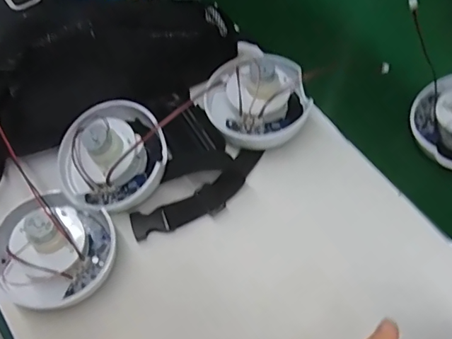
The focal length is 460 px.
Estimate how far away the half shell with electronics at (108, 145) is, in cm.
43.7
